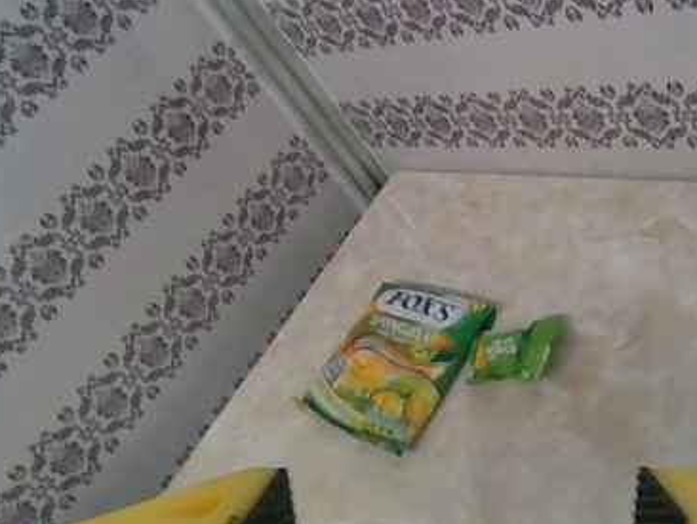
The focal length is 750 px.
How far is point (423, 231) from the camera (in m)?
0.778
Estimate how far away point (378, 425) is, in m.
0.592
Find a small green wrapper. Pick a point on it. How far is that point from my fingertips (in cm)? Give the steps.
Where the fingertips would meet: at (466, 504), depth ≈ 9.3 cm
Small green wrapper: at (505, 355), depth ≈ 58.2 cm
Ahead = object depth − fingertip depth = 58.2 − 9.3 = 48.9 cm
Right of the fingertips ≈ 3.4 cm
Down from the fingertips ≈ 6.8 cm
Distance = √(ahead² + right² + down²) = √(48.9² + 3.4² + 6.8²) = 49.5 cm
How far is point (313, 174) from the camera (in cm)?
86.6
